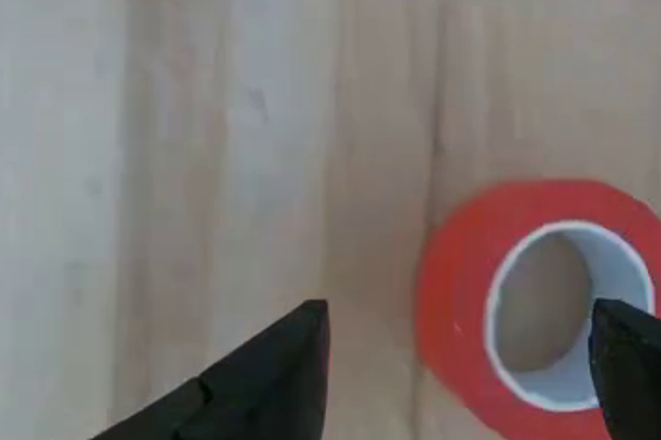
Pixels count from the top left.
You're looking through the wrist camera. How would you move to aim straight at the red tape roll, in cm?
2.0 cm to the right; 2.9 cm down.
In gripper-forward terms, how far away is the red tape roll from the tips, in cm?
Approx. 1.3 cm.
